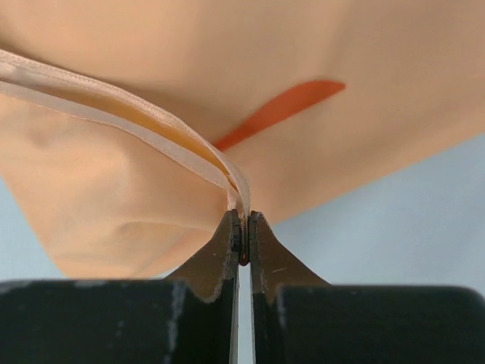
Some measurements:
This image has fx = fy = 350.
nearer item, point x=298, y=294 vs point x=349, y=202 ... point x=298, y=294
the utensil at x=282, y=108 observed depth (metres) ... 0.198
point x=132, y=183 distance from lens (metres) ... 0.190
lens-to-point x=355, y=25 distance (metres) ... 0.178
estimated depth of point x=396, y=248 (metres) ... 0.204
